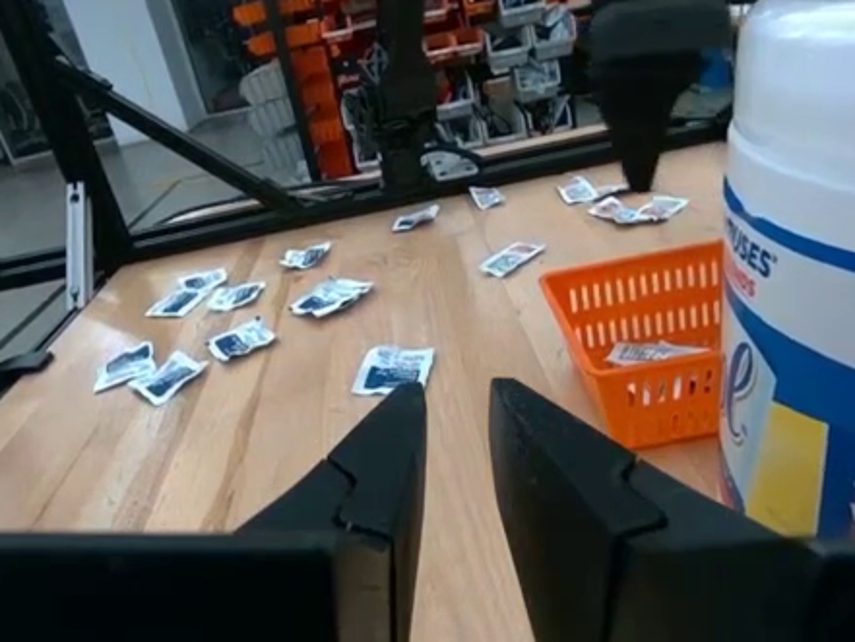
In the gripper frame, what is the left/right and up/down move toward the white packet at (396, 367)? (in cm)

0.6 centimetres to the left and 13.7 centimetres down

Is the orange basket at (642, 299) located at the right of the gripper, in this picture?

yes

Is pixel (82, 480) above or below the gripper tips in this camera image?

below

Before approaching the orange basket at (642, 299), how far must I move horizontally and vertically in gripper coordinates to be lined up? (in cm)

14.1 centimetres to the right and 7.8 centimetres down

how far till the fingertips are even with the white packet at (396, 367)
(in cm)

28.2 centimetres

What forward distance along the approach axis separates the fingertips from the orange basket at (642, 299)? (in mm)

255 millimetres

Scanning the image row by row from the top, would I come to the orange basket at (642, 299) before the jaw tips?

yes

